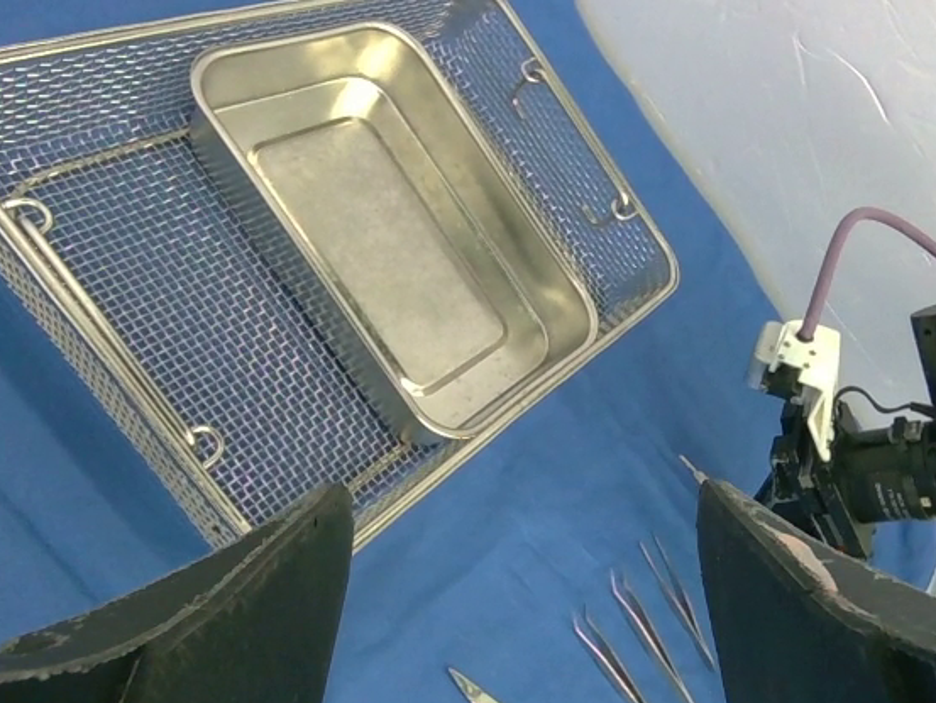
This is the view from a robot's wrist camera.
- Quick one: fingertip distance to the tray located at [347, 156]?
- 0.364m.
